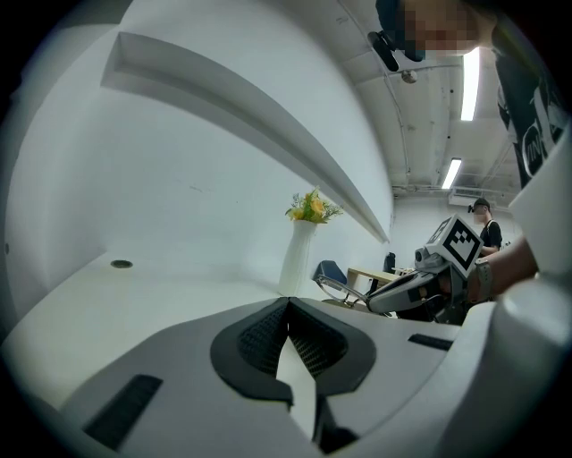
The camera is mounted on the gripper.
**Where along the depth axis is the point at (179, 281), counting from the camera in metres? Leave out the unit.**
0.302

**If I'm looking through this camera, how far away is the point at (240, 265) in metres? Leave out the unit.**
0.602

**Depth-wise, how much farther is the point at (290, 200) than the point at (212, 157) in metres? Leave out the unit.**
0.321

